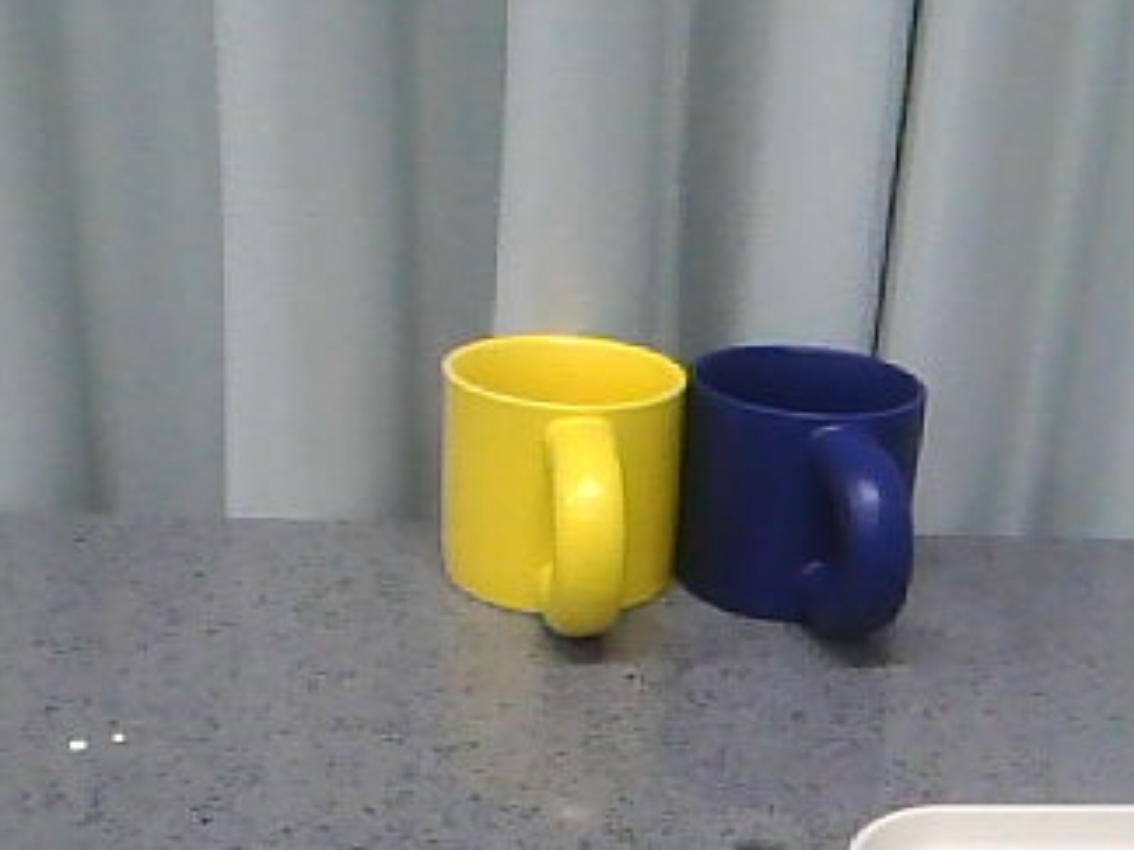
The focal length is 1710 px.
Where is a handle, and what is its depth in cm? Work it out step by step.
Pixel: (852, 589)
Edge pixels: (859, 431), (859, 634)
Size in the image = 634 − 431 = 203 px
Actual size ≈ 7.0 cm
Depth = focal length × actual size / size in the image = 1710 × 7.0 / 203 = 59.0 cm
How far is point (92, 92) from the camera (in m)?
0.637
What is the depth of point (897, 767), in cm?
53.6
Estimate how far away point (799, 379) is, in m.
0.671
